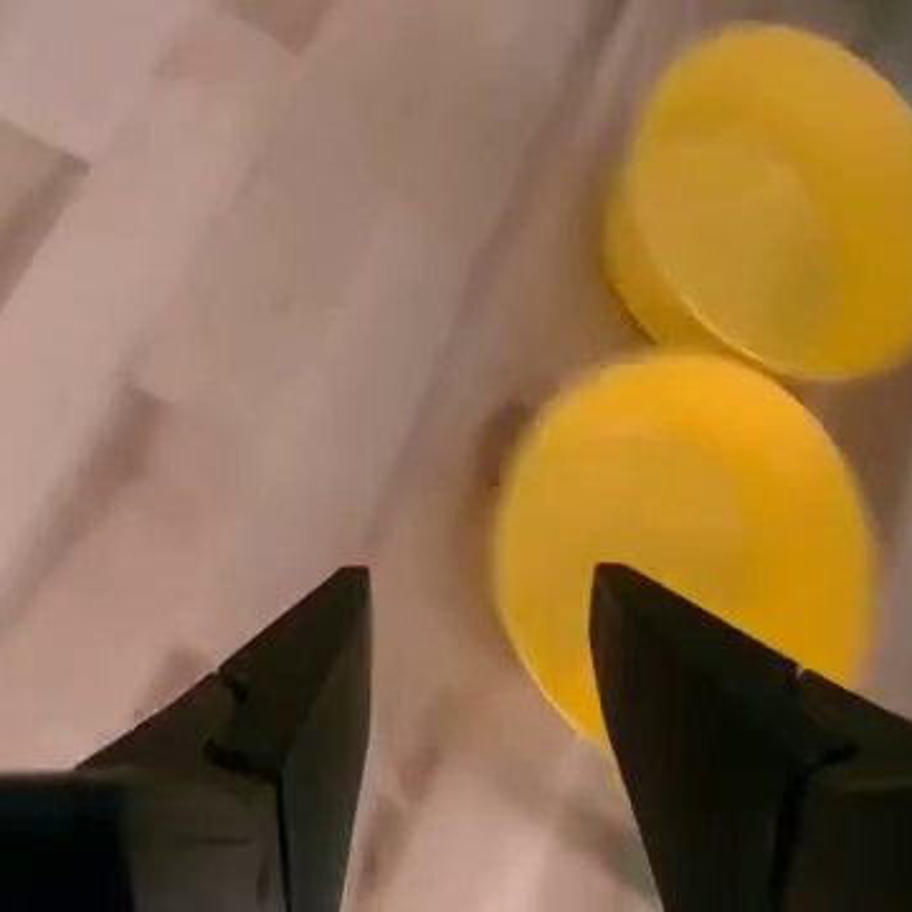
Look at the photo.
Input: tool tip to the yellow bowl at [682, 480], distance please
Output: 18.2 cm
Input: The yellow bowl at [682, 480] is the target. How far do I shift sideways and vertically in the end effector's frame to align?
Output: 7.7 cm right and 4.7 cm down
